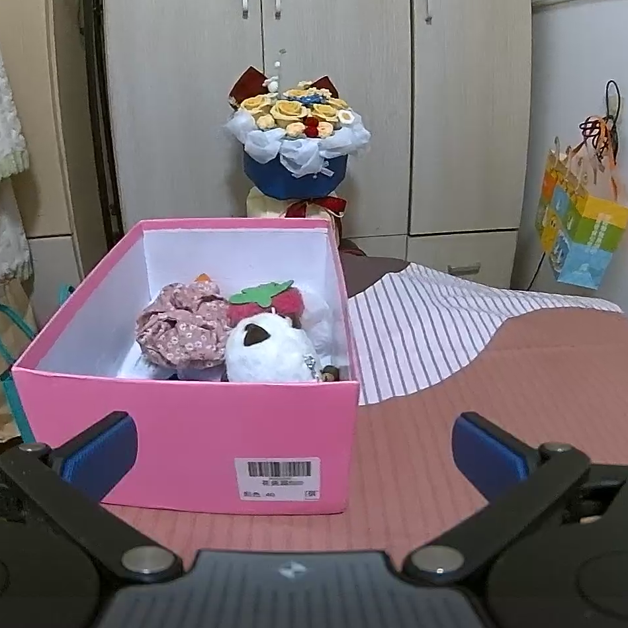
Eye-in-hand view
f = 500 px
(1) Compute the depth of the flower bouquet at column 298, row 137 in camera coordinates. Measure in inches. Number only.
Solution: 32
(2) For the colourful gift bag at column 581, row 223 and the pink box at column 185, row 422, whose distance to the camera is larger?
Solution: colourful gift bag
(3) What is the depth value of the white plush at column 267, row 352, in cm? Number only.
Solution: 35
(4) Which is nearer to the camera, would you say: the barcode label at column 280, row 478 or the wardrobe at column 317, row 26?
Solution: barcode label
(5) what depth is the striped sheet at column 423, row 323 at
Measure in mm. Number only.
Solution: 512
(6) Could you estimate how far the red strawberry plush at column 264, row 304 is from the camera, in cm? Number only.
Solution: 41
